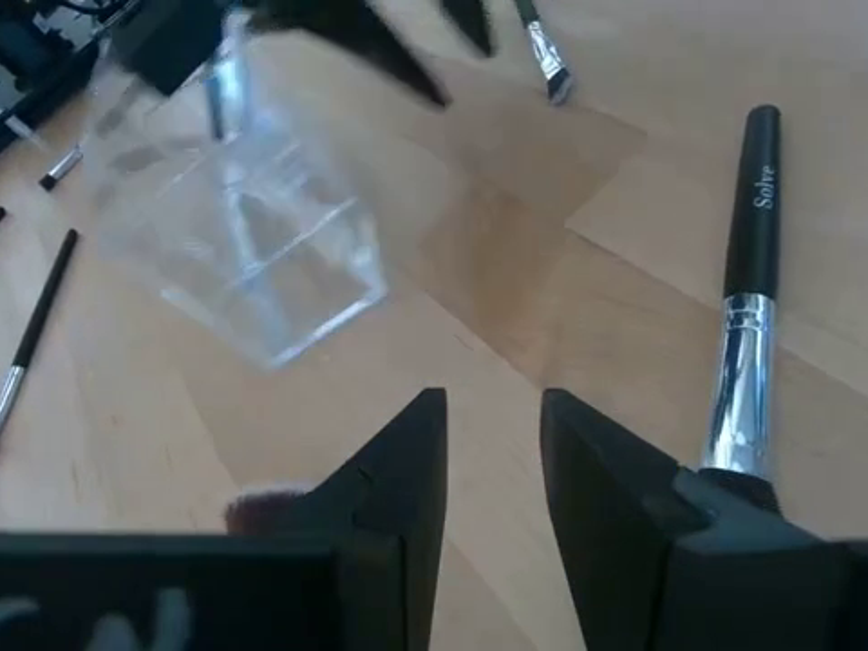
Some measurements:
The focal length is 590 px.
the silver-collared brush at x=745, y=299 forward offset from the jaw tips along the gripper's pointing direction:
1.9 inches
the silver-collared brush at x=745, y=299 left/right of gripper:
right
